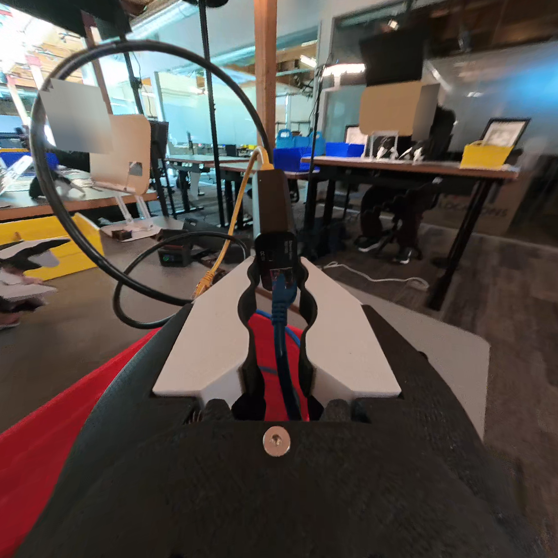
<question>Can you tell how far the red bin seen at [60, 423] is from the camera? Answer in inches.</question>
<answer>8.4</answer>
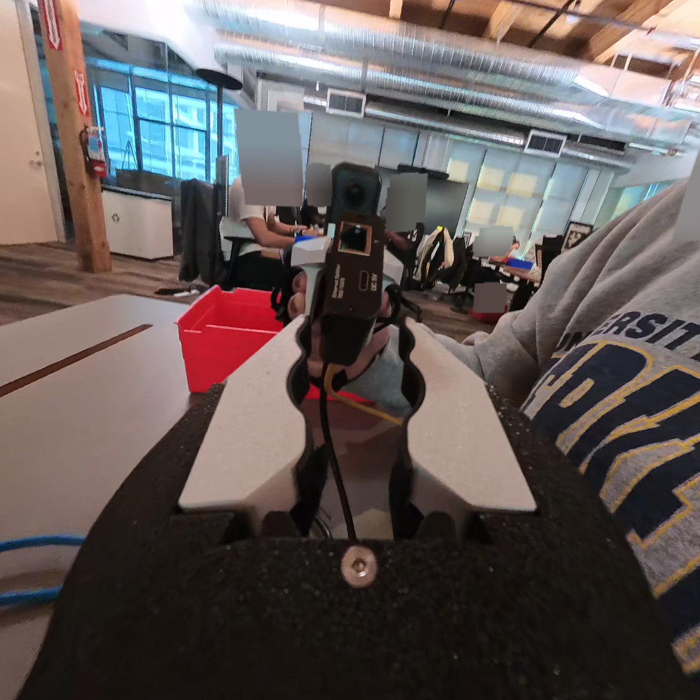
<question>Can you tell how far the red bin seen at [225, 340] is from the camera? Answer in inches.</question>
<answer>15.2</answer>
